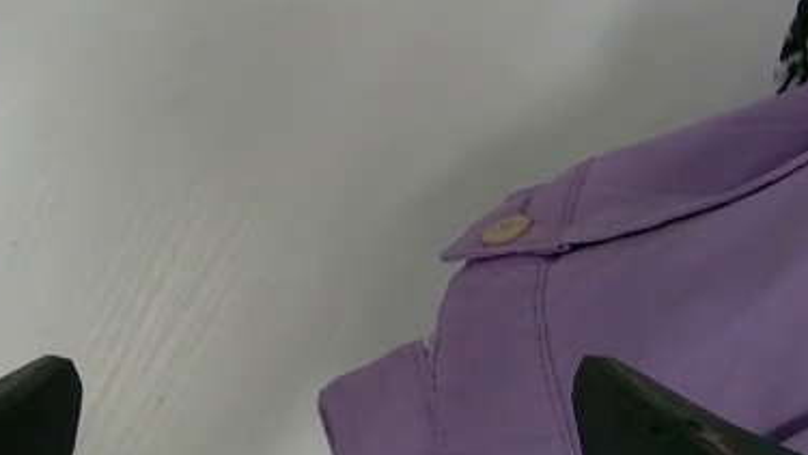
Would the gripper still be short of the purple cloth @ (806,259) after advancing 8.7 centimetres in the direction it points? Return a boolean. False
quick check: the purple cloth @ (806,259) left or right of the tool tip Right
